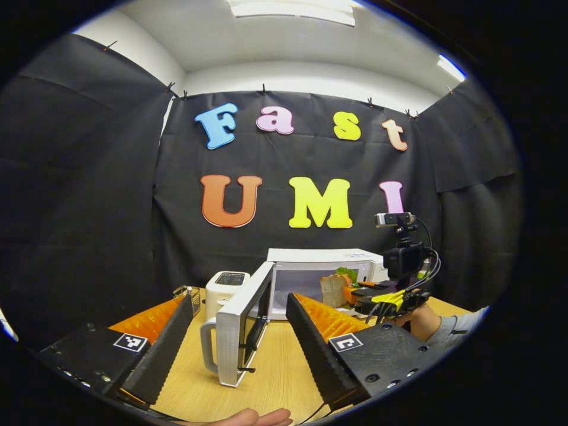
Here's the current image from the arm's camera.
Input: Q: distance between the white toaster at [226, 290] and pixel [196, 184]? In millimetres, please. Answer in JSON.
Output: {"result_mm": 646}
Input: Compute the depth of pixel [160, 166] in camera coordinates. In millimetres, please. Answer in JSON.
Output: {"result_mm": 793}
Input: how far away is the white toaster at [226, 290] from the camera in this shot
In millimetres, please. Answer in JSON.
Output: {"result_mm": 435}
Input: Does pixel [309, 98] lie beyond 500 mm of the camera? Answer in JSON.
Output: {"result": true}
